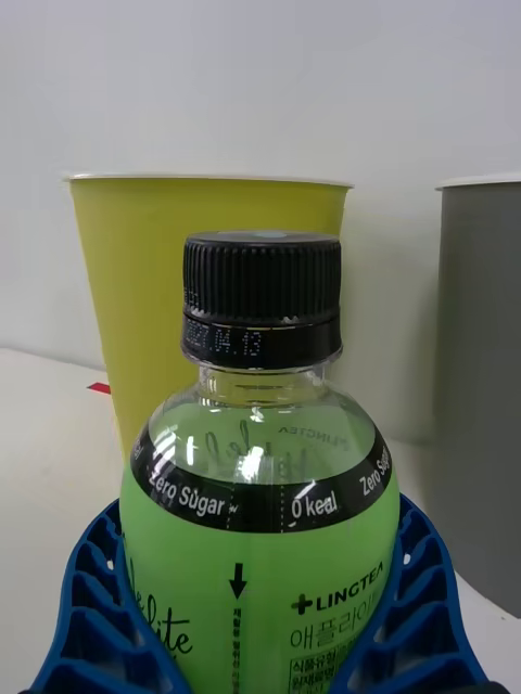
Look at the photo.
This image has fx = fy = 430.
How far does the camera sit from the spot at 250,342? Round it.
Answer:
Maybe 9 cm.
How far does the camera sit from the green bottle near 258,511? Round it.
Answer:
Maybe 9 cm.
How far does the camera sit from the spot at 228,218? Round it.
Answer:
Maybe 23 cm.
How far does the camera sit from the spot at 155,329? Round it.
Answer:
Maybe 26 cm.
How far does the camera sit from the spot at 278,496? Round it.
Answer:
Maybe 9 cm.
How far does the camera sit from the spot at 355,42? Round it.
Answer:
Maybe 33 cm.
